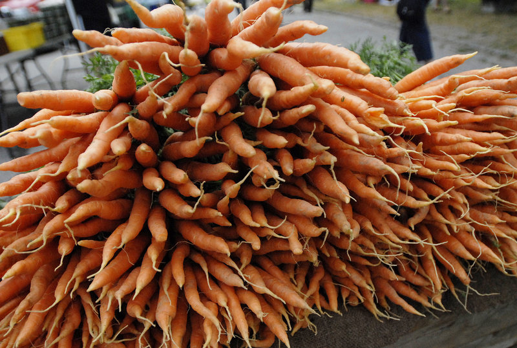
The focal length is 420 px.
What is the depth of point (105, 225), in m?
0.52
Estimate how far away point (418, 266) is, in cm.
59.9
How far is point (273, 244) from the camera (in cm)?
54.5
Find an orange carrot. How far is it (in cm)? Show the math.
Pixel: (430, 71)
Edges: (395, 87), (476, 52)
Span in pixels = sqrt((476 - 395)^2 + (87 - 52)^2) = 88 px
Physical span: about 13.0 cm
Distance = focal length * physical span / span in pixels = 420 * 13.0 / 88 = 62.0 cm
